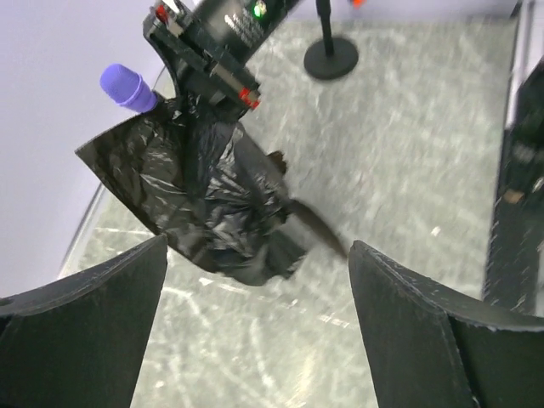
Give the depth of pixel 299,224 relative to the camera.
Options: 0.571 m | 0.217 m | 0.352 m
0.571 m
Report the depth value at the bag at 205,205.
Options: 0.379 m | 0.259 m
0.259 m
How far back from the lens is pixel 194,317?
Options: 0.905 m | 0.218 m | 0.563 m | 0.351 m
0.563 m
